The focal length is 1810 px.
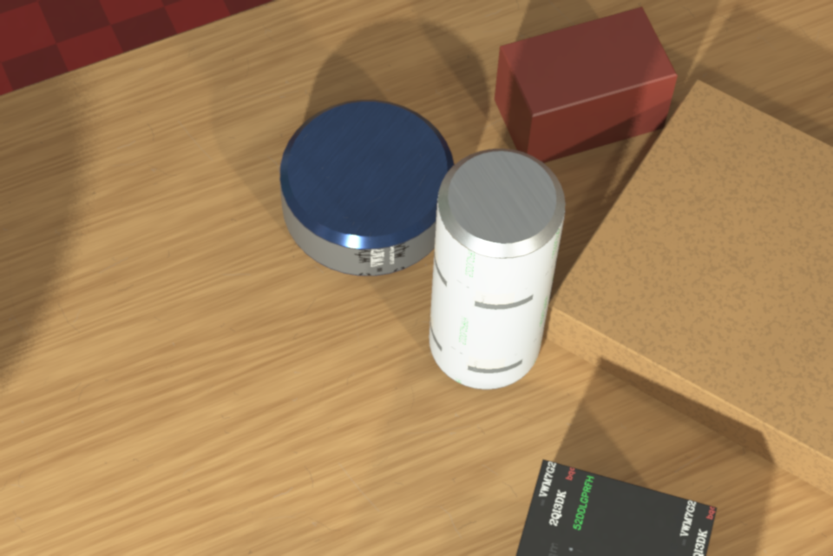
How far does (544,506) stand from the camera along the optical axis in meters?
0.771

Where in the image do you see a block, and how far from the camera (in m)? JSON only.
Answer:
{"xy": [584, 86], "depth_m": 0.882}

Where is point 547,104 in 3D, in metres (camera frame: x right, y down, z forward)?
(0.064, -0.084, 0.877)

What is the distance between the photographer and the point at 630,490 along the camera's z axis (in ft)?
2.544

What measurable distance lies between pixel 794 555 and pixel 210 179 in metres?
0.337

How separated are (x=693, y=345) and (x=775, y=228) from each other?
0.252 ft

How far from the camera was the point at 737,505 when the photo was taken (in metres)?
0.830

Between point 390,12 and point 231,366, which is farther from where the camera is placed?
point 390,12

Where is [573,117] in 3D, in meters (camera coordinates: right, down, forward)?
(0.077, -0.078, 0.888)

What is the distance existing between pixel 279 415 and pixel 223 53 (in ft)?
0.689

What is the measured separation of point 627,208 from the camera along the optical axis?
86.8 cm

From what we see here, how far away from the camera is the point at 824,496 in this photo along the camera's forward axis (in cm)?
83.3

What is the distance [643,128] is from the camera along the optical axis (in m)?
0.921

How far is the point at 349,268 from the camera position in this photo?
874 millimetres

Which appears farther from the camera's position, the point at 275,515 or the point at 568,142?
the point at 568,142

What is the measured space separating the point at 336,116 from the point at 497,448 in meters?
0.181

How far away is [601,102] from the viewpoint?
0.885 m

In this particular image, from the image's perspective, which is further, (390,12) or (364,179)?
(390,12)
